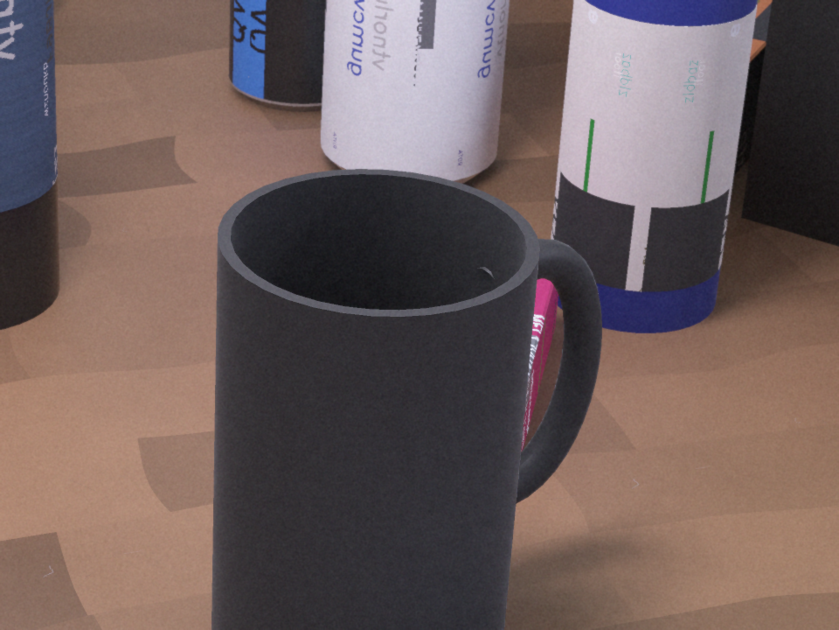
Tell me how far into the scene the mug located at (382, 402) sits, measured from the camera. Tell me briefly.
Around 0.487 m.
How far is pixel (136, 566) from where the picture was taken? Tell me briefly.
Close to 0.580 m.
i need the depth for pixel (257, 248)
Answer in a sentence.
Pixel (257, 248) sits about 0.530 m away.
